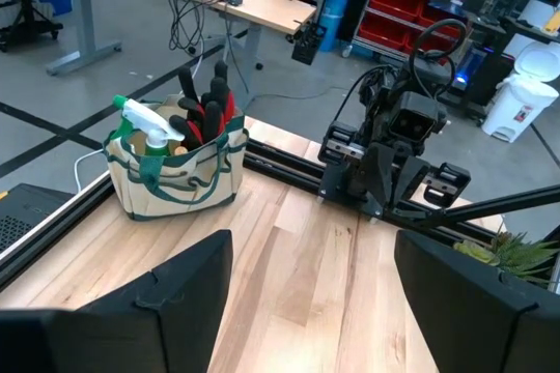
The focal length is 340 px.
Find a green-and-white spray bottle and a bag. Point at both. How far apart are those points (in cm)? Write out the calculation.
Green-and-white spray bottle: pixel (142, 118), depth ≈ 42.1 cm
Bag: pixel (176, 184), depth ≈ 43.7 cm
Offset across the image ≈ 9.2 cm
Depth offset = 43.7 - 42.1 = 1.6 cm
Total distance = √(offset across the image² + depth offset²) = √(9.2² + 1.6²) = 9.3 cm
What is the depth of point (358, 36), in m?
3.994
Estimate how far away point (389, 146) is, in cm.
41.4
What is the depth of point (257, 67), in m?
3.211
